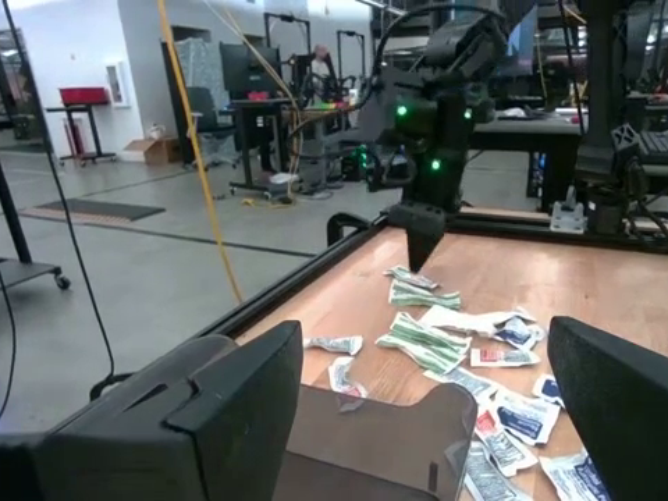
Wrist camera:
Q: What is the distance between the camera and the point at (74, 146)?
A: 5.4 meters
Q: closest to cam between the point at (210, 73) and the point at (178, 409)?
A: the point at (178, 409)
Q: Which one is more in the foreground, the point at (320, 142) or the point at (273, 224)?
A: the point at (273, 224)
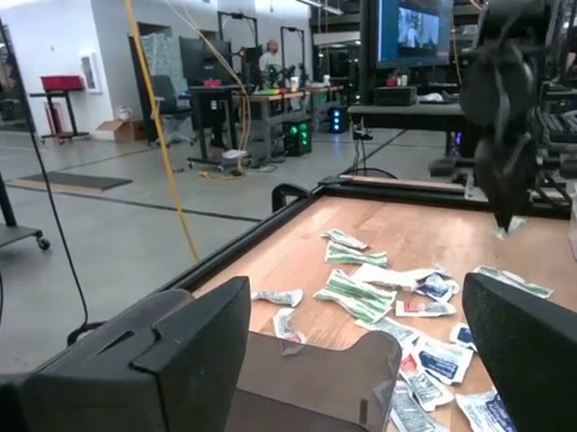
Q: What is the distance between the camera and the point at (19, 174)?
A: 4.2 meters
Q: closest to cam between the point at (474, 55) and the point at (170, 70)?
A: the point at (474, 55)
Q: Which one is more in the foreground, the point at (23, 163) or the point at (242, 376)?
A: the point at (242, 376)
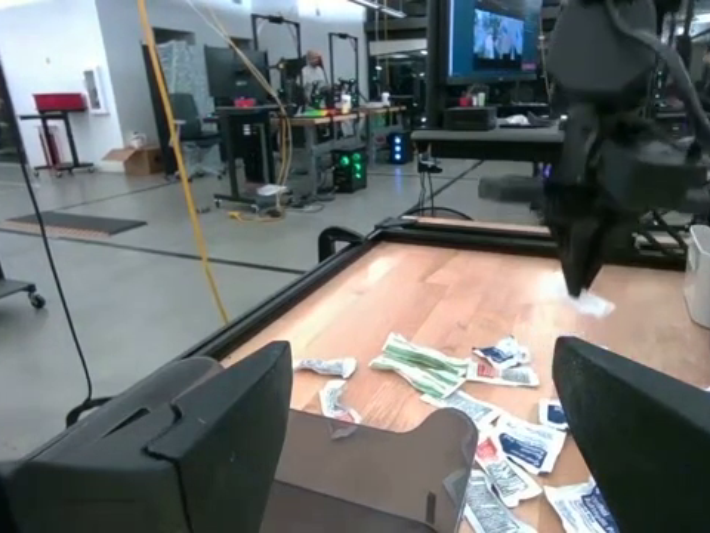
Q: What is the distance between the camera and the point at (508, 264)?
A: 0.7 meters
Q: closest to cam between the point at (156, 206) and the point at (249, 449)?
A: the point at (249, 449)
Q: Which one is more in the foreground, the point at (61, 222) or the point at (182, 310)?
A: the point at (182, 310)
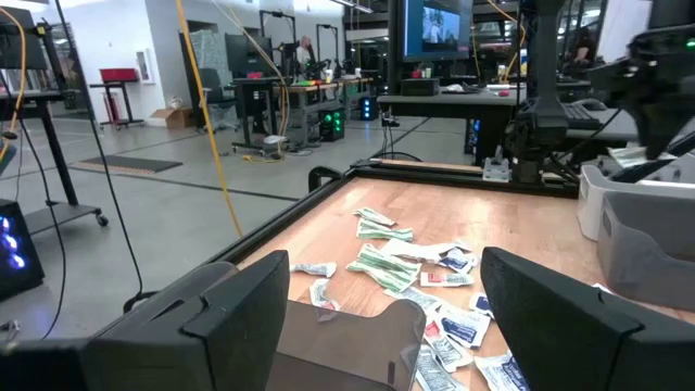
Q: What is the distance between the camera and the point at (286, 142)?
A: 4.6 meters
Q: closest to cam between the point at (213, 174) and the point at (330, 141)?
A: the point at (213, 174)
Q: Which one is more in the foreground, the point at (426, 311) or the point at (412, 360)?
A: the point at (412, 360)
